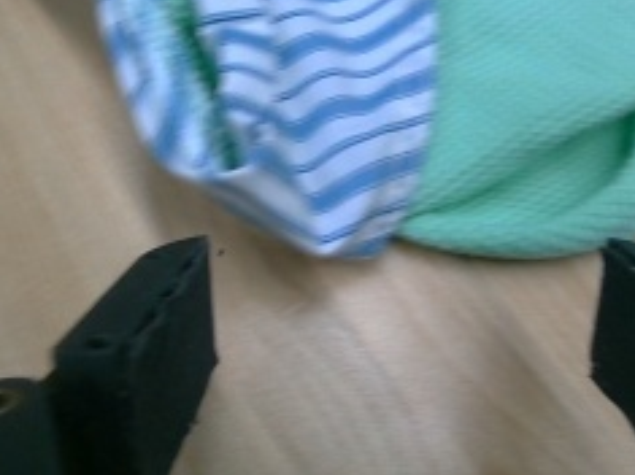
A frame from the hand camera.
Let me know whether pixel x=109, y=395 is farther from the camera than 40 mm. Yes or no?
Yes.

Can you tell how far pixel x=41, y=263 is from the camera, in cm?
Pixel x=41, y=263 sits about 12.4 cm away.

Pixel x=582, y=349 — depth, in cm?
Looks like 12.0 cm.

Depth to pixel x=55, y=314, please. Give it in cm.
Roughly 12.0 cm.

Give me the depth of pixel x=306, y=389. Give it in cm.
Its depth is about 11.5 cm.

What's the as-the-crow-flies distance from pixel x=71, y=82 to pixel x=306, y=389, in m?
Around 0.092 m, point to point.

